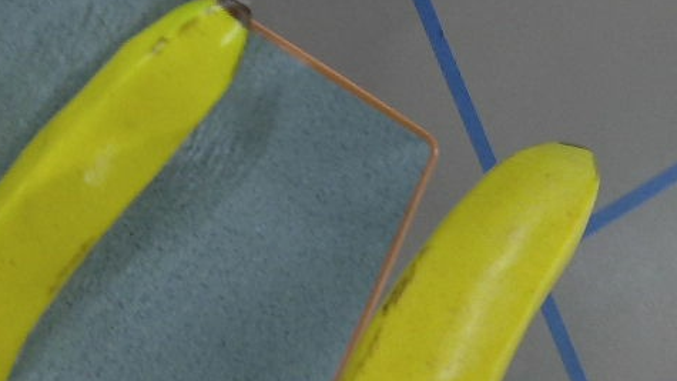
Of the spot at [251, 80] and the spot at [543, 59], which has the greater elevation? The spot at [251, 80] is higher.
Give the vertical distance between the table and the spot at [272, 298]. It's 1.7 inches up.
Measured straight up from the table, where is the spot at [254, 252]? It's 1.7 inches up.
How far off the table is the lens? It's 12.7 inches up.
